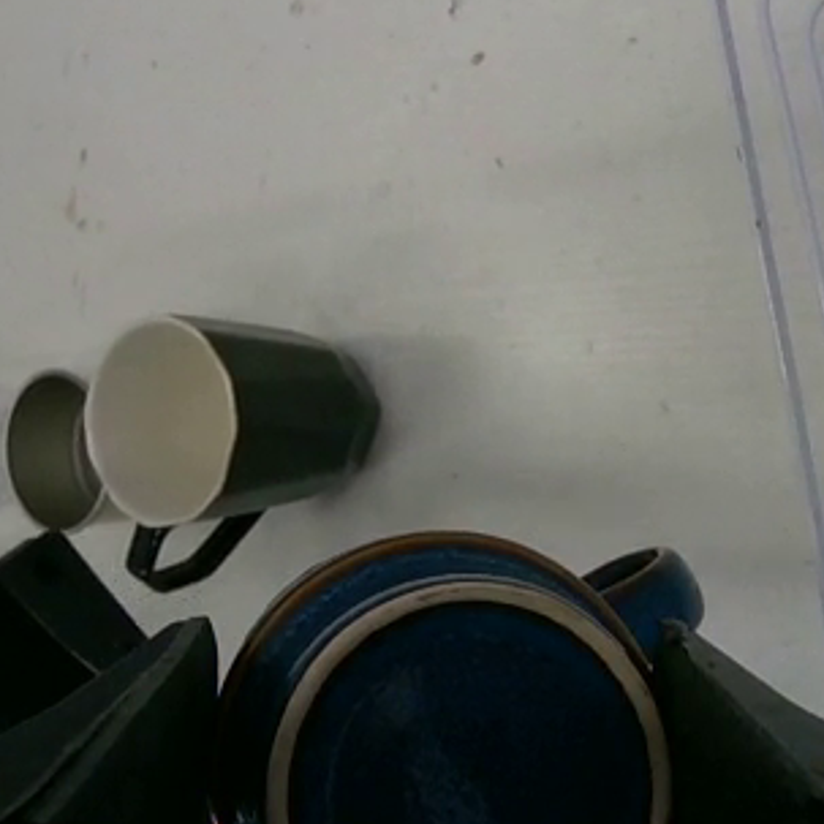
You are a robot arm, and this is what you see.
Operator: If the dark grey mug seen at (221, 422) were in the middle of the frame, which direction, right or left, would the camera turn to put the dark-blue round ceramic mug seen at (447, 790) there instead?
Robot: right
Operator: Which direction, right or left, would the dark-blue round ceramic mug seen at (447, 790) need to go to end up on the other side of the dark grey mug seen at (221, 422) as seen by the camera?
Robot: left
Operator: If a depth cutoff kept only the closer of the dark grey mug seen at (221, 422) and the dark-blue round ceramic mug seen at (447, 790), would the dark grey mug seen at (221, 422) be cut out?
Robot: yes
